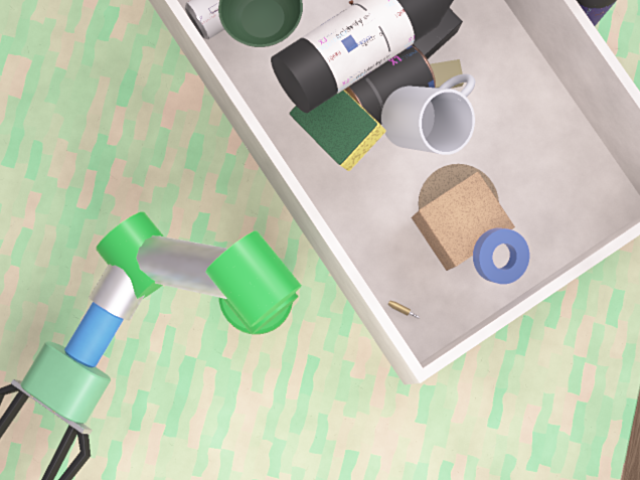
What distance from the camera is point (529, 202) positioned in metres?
1.521

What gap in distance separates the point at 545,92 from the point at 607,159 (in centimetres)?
11.8

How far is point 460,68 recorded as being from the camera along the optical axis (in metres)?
1.522

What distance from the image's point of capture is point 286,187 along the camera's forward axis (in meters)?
1.377

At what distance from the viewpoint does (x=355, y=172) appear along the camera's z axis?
1519 mm

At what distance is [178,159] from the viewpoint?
1516 mm

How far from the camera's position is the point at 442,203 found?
1436 millimetres

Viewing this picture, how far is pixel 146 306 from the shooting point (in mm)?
1490

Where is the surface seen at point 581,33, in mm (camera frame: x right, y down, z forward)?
(306, -242, 1396)

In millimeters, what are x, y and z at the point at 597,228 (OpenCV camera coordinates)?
(354, -14, 1520)

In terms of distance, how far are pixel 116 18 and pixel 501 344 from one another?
64.4cm

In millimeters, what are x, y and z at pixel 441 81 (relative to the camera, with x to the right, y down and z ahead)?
(155, -203, 1519)

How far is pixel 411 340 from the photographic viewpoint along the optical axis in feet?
4.898

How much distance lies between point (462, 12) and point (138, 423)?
66.7 cm

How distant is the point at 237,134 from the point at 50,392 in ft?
1.326

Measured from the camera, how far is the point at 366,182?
1517 millimetres

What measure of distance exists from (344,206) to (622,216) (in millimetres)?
357

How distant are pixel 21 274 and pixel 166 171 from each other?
220 mm
